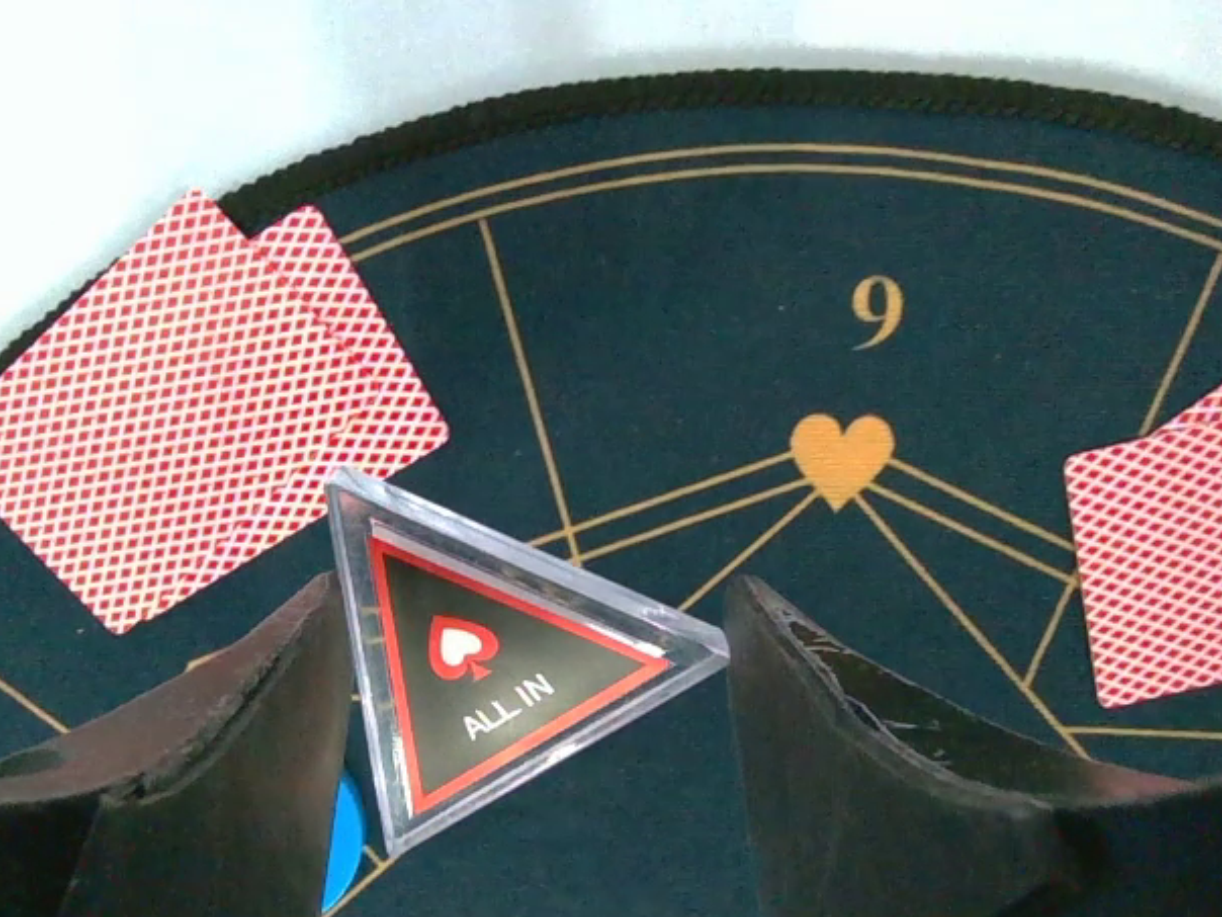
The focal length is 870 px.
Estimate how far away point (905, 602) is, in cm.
20.5
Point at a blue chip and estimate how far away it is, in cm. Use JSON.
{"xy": [344, 808], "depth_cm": 10.9}
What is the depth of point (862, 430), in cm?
20.0
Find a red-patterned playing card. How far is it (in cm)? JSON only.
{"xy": [183, 393], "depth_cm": 20.2}
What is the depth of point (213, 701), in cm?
9.0
